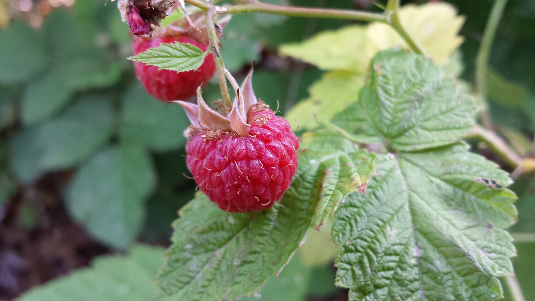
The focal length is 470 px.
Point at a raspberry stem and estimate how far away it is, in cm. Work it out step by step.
Position in the image: (218, 60)
Edge pixels: (207, 9), (228, 112)
Size in pixels = √((228 − 207)² + (112 − 9)²) = 105 px
Real size ≈ 1.5 cm
Distance from the camera = focal length × real size ÷ size in pixels = 470 × 1.5 ÷ 105 = 6.7 cm
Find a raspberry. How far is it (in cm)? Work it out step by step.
Position in the image: (240, 151)
Edge pixels: (199, 89), (269, 207)
Size in pixels = √((269 − 199)² + (207 − 89)²) = 137 px
Real size ≈ 2.1 cm
Distance from the camera = focal length × real size ÷ size in pixels = 470 × 2.1 ÷ 137 = 7.2 cm
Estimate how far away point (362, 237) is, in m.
0.076
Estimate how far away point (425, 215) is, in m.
0.078
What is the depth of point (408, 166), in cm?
8.4
